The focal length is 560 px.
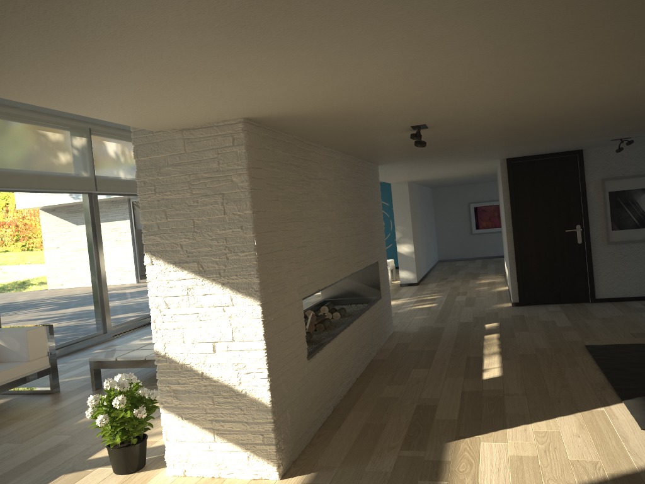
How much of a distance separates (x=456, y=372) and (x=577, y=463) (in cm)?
182

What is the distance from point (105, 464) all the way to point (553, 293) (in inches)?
229

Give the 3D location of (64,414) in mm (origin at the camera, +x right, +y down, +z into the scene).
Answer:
(-2111, 1469, 4572)

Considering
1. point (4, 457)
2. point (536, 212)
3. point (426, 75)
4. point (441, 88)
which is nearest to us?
point (426, 75)

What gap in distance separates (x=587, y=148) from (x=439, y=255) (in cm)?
795

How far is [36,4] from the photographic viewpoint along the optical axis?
1350 millimetres

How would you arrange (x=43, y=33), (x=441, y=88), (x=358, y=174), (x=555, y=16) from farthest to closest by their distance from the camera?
1. (x=358, y=174)
2. (x=441, y=88)
3. (x=555, y=16)
4. (x=43, y=33)

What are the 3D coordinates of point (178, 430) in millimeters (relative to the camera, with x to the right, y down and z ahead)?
(-817, 1108, 3169)

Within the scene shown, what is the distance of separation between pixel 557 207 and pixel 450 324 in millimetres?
2146

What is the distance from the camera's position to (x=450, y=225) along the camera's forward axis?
576 inches

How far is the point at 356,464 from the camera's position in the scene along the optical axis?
3109 mm

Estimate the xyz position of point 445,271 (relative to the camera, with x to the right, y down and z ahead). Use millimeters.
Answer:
(2701, 818, 12314)

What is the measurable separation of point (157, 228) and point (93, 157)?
535cm

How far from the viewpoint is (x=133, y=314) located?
8608mm

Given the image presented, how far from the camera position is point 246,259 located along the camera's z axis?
300 centimetres

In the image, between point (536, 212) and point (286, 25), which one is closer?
point (286, 25)

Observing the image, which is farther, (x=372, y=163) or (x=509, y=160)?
(x=509, y=160)

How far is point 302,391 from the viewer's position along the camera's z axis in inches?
136

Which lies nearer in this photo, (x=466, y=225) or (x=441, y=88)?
(x=441, y=88)

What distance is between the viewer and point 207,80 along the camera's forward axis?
2.17 metres

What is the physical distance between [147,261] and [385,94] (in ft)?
5.29

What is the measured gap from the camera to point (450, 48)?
2.05 metres

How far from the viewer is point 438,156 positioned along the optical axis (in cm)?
615
